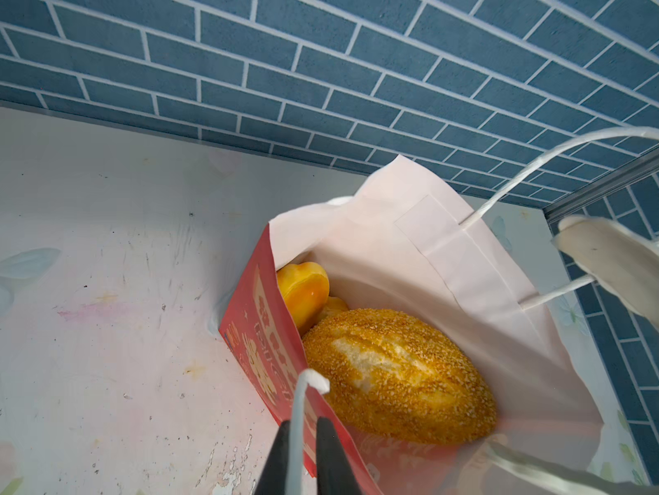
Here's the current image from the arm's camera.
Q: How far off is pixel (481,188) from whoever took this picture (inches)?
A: 27.2 inches
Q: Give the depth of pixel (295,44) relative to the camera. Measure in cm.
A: 36.2 centimeters
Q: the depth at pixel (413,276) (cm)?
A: 23.5 centimeters
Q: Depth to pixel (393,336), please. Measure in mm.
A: 219 millimeters
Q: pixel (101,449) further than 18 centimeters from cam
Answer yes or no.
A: yes
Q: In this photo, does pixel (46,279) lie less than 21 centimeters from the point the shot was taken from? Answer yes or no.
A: no
